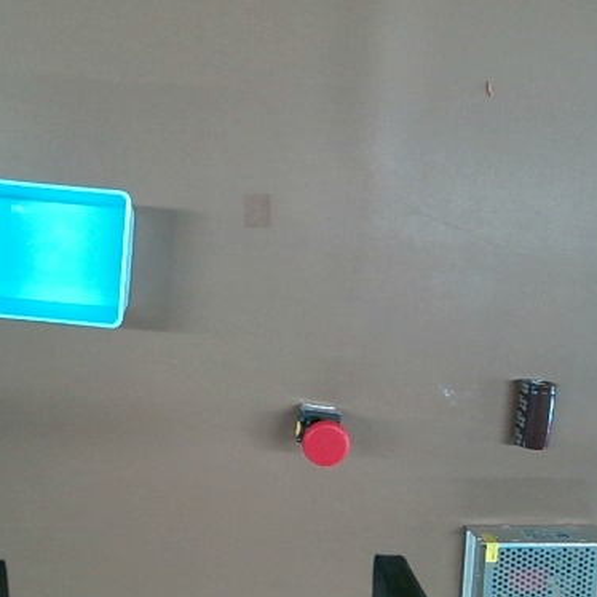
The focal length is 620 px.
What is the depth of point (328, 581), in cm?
60.7
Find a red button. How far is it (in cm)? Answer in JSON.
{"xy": [326, 439], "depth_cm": 50.9}
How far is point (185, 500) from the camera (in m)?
0.59
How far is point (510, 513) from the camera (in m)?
0.60
